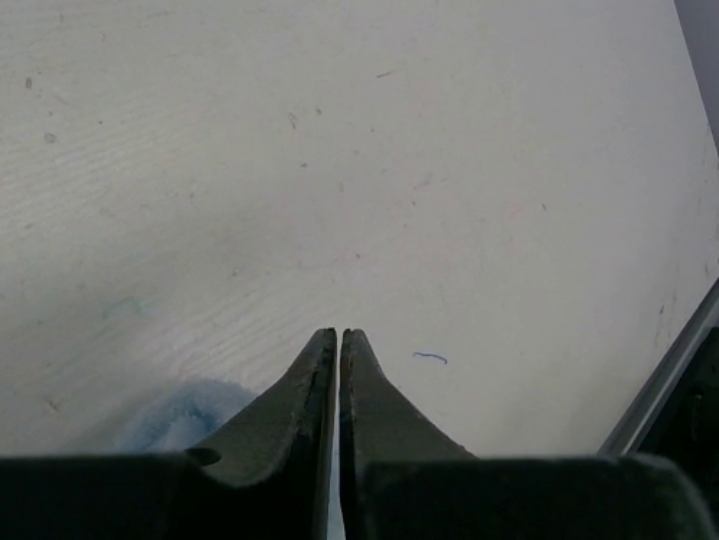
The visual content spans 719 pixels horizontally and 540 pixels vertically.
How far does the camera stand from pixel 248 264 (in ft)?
0.751

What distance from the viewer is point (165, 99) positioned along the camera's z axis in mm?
212

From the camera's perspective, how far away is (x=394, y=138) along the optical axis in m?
0.281

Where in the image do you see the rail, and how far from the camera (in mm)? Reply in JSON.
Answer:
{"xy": [709, 322], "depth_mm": 488}

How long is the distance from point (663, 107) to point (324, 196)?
1.211 feet

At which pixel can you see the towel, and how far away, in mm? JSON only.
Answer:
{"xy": [175, 416], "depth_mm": 208}

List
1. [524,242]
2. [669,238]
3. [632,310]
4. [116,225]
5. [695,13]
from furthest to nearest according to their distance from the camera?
[695,13] → [669,238] → [632,310] → [524,242] → [116,225]

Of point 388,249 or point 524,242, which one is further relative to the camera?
point 524,242

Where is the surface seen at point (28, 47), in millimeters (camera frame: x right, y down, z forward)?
(-110, -74, 185)

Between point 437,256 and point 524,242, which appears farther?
point 524,242

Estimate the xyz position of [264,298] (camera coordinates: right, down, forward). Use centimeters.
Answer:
(-3.9, 1.2, 23.2)

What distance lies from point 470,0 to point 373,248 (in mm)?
170

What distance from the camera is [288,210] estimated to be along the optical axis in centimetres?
24.1

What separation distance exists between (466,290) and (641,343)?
196 mm

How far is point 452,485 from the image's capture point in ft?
0.108

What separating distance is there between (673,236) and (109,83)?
1.457ft

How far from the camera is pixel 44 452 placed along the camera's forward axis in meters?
0.182

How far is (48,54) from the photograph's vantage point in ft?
0.618

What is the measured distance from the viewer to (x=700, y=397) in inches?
16.92
